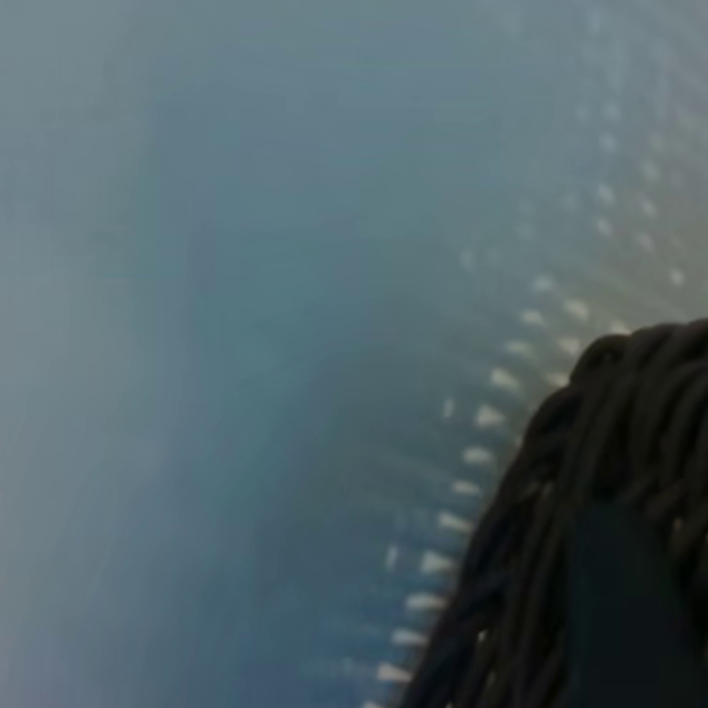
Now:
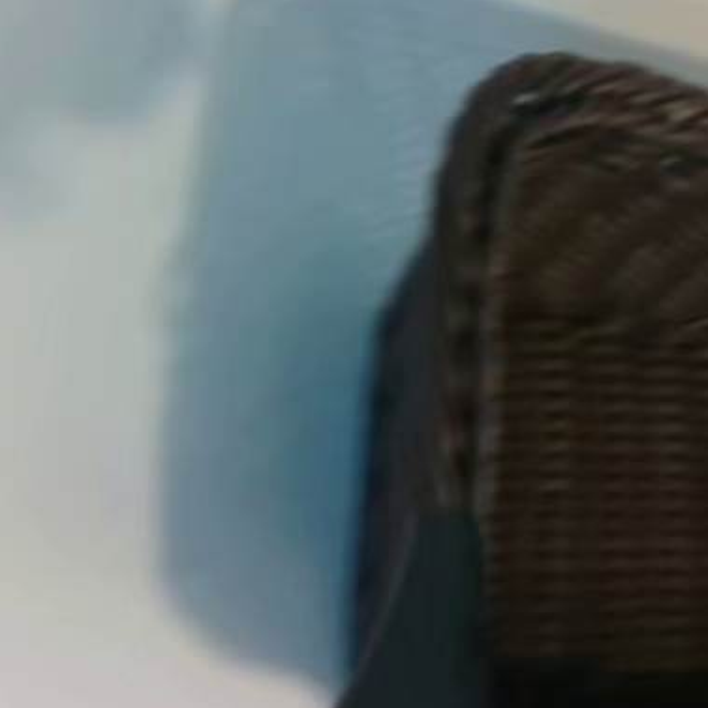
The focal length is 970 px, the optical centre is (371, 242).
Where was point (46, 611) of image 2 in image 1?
out of view
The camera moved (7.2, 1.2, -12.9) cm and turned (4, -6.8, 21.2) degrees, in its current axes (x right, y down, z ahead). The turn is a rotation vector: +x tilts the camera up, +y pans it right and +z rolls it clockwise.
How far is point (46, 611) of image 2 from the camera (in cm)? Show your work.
Match in image 1: out of view, so can't triangulate
Depth ≈ 25.9 cm
